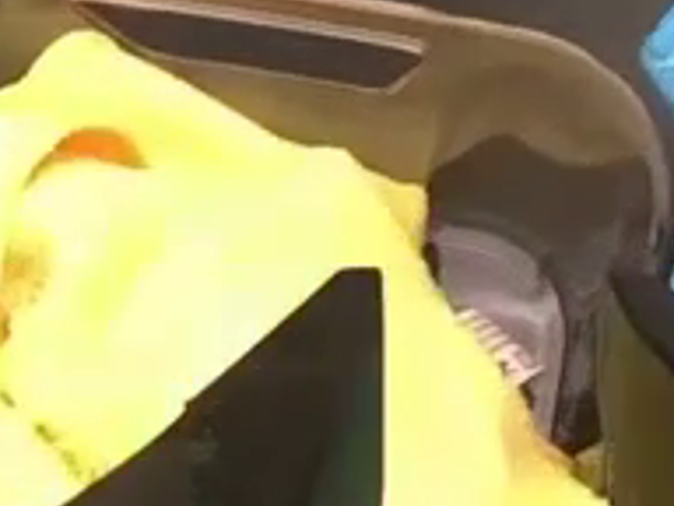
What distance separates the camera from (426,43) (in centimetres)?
21.1

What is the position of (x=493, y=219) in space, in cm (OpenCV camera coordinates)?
(3.5, -0.8, 25.4)

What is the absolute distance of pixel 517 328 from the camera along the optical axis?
25.3 centimetres

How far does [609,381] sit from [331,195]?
10.1 centimetres

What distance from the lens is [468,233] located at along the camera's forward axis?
0.844 ft

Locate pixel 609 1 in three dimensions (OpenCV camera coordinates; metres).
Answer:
(0.077, -0.071, 0.311)

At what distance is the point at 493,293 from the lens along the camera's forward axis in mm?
255

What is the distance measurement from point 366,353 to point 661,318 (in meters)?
0.025

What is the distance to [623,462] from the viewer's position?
0.319 ft

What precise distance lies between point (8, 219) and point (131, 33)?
0.056m

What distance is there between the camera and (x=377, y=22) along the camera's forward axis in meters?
0.206

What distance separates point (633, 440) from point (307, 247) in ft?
0.330

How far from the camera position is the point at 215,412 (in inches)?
2.97

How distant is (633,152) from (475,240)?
6.1 centimetres

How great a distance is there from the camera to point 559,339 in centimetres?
24.9

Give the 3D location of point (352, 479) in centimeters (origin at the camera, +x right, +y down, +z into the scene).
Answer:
(0.1, 1.5, 7.9)

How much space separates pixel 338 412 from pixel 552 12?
257mm

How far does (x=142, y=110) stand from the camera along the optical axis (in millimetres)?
210
